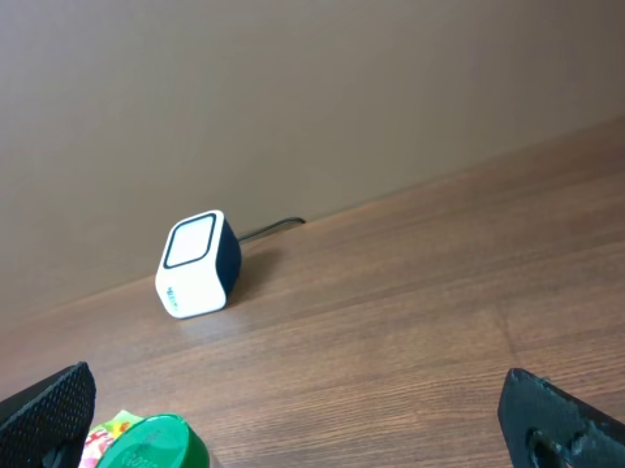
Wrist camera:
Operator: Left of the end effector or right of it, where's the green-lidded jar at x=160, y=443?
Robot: Left
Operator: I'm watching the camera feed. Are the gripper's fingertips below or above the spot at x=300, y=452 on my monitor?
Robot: Above
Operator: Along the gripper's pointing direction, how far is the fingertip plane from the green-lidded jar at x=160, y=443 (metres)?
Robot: 0.095 metres
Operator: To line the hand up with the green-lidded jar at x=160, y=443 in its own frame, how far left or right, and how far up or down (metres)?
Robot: Left by 0.078 metres and down by 0.138 metres
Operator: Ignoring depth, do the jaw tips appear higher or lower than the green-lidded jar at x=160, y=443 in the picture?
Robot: Higher
